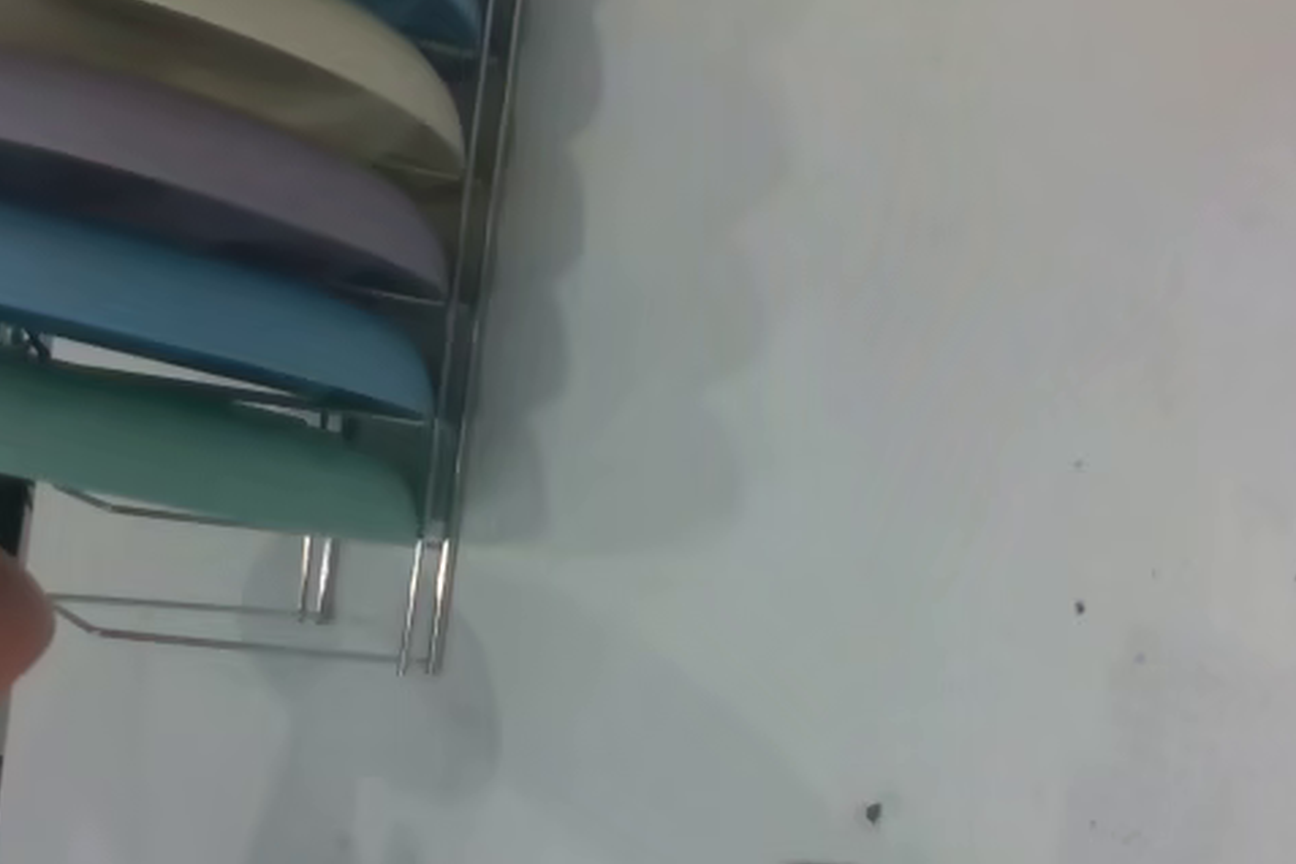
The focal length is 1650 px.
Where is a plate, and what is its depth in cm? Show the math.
Pixel: (4, 262)
Endpoints: (79, 338), (105, 233)
Span in the image = sqrt((105 - 79)**2 + (338 - 233)**2) = 108 px
Physical span ~ 2.6 cm
Distance = focal length * physical span / span in the image = 1650 * 2.6 / 108 = 39.7 cm
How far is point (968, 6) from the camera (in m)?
0.34
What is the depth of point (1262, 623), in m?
0.27
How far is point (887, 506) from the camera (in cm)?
34.5
